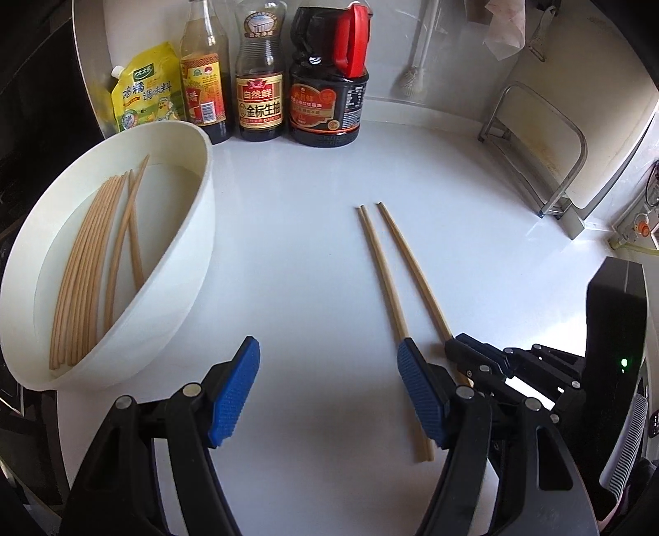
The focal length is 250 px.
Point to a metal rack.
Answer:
(535,156)

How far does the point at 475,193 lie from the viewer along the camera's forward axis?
0.980 ft

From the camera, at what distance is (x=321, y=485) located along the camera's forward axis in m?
0.129

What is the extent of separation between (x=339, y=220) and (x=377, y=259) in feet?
0.179

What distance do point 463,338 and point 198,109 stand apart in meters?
0.390

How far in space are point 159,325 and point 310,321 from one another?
10.9 centimetres

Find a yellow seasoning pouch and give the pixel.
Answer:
(148, 90)

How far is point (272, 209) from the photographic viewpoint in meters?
0.243

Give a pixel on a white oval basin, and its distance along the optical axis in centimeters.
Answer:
(193, 230), 13.3 centimeters

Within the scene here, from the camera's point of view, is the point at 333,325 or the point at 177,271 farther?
the point at 333,325

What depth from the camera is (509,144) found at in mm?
380

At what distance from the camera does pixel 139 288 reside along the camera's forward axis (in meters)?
0.161

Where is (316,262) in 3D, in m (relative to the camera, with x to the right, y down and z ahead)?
(-0.011, -0.012, 0.217)

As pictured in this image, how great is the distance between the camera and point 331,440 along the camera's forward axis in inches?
5.78

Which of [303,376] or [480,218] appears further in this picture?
[480,218]

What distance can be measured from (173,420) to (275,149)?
1.057ft

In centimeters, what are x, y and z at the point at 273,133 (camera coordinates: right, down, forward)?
(-7.6, -19.7, 30.3)

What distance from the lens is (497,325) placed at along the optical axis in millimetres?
202

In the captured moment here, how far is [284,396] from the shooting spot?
16.0 centimetres

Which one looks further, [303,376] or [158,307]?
[303,376]

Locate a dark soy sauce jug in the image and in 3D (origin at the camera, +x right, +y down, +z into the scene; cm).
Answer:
(327,103), at (-0.2, -20.4, 24.7)
